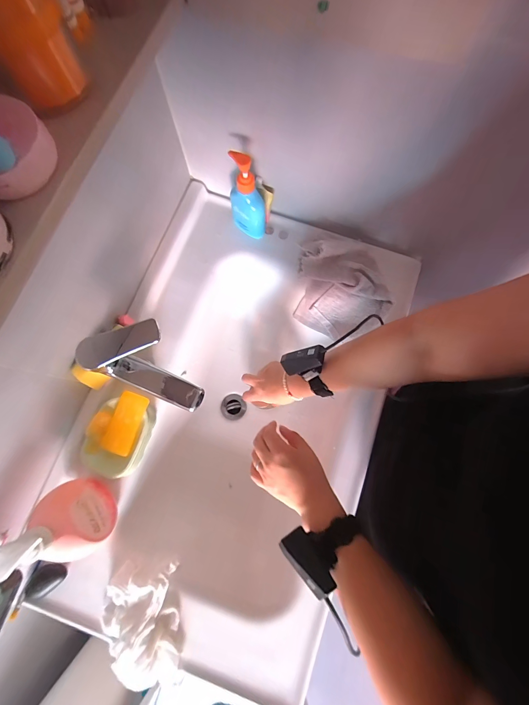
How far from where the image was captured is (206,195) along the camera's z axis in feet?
2.135

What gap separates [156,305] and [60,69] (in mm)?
435

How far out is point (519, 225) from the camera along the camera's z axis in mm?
485

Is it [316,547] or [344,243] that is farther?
[344,243]

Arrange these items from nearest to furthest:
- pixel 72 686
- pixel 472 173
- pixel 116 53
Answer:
pixel 116 53, pixel 472 173, pixel 72 686

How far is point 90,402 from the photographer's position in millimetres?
521

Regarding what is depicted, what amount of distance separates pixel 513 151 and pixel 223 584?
30.91 inches

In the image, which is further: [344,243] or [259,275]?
[259,275]

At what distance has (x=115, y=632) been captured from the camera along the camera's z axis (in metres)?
0.449

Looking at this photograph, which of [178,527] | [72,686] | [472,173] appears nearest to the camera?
[472,173]

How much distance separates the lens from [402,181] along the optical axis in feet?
1.580

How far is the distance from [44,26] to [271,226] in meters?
0.466

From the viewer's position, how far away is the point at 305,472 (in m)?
0.412

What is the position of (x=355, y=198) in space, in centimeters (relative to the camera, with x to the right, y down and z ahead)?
(16.5, -28.0, 54.3)

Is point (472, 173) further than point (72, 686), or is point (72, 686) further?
point (72, 686)

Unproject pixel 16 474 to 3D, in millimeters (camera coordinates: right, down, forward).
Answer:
(-368, 181, 444)

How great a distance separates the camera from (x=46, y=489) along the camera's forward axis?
483mm

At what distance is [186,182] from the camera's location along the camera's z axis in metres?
0.623

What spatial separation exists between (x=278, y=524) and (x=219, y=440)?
21.0 centimetres

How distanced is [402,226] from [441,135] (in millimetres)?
178

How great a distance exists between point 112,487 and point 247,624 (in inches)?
12.69

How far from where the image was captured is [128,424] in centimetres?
50.3

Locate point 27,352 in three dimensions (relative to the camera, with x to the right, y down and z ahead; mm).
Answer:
(-323, 0, 408)
